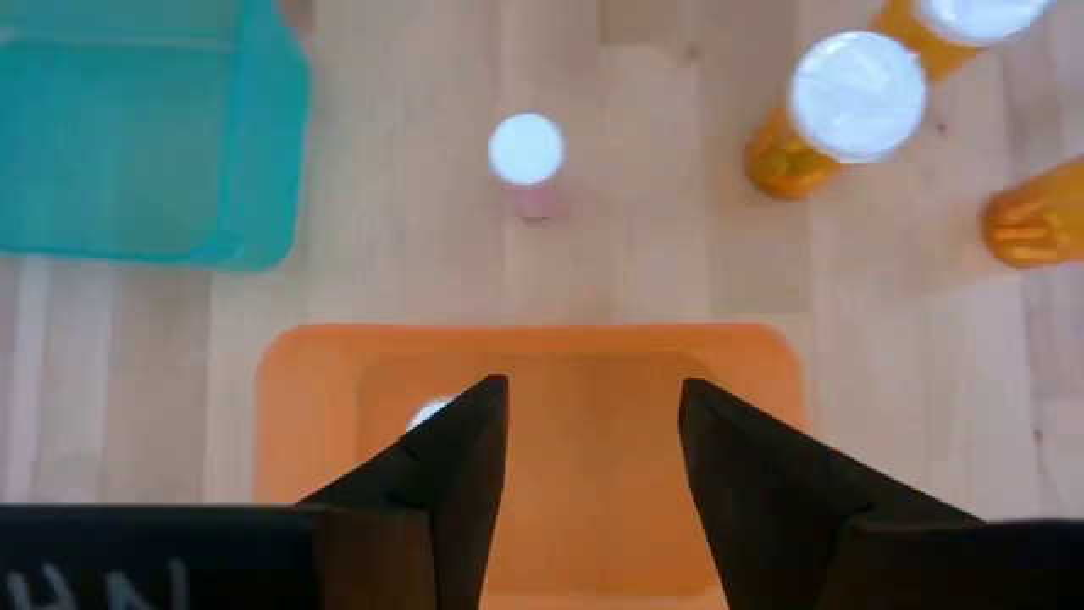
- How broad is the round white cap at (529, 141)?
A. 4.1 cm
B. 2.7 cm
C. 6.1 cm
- B
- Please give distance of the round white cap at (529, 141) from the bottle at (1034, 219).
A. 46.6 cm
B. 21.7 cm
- B
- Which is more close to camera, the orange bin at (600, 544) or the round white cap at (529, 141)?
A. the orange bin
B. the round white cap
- B
